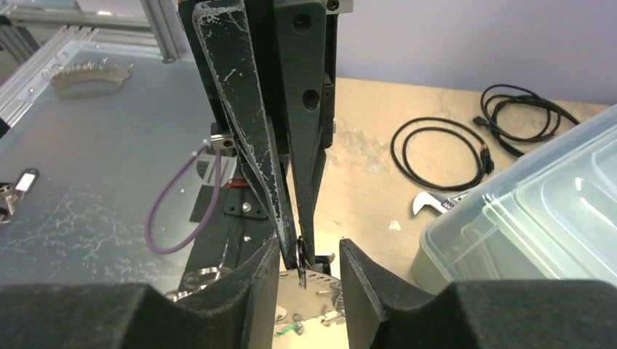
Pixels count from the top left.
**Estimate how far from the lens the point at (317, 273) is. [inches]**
approx. 6.5in

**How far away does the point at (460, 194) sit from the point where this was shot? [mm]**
approx. 512mm

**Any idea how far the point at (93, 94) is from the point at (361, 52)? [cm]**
approx. 54.6cm

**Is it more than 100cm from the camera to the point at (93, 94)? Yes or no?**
no

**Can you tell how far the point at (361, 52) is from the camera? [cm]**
approx. 64.9cm

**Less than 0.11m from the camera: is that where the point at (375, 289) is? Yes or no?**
yes

